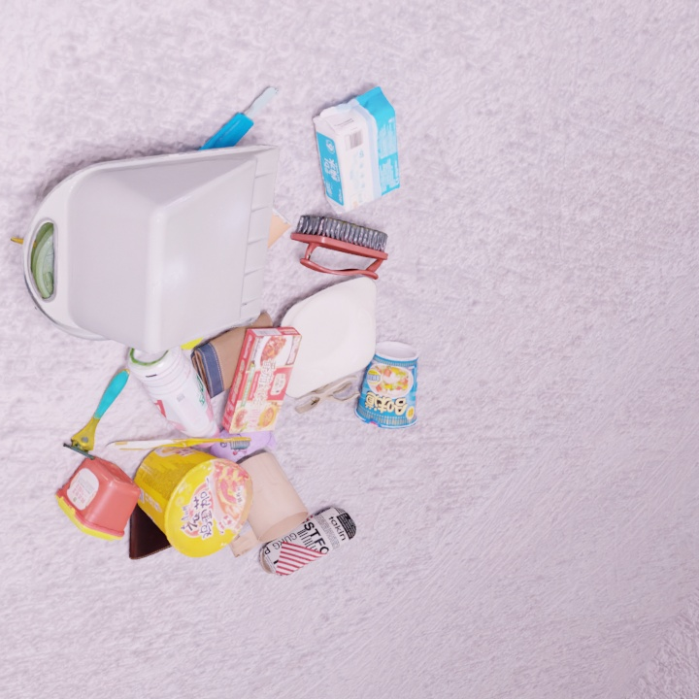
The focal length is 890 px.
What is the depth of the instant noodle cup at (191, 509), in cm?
119.4
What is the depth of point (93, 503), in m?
1.10
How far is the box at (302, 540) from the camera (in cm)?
145.2
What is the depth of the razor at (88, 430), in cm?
111.5
